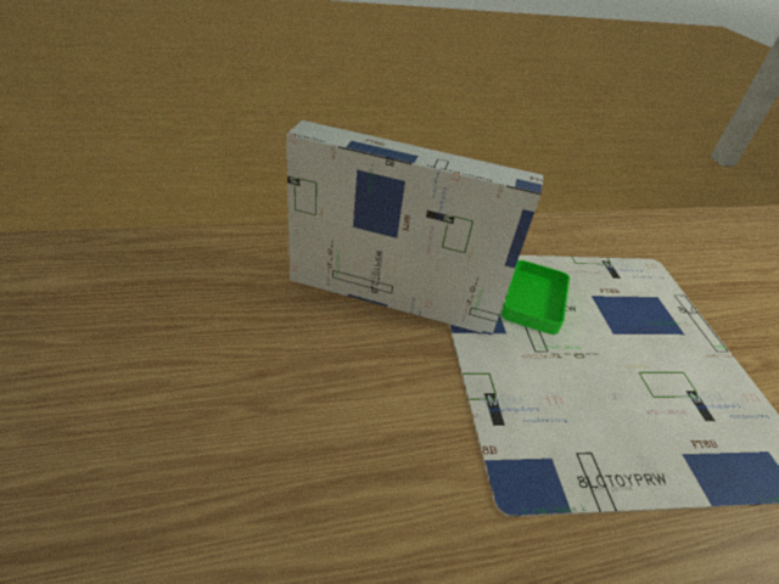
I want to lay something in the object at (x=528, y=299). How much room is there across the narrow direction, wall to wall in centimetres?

5.8

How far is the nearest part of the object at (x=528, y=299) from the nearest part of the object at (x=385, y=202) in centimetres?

0.6

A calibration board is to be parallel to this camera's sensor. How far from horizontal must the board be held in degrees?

49

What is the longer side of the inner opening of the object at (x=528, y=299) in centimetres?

8.8

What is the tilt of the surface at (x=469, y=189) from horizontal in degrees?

90

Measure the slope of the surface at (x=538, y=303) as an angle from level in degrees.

0

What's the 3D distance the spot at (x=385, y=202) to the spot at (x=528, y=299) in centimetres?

21.1

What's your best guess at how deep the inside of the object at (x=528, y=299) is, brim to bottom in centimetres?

1.4

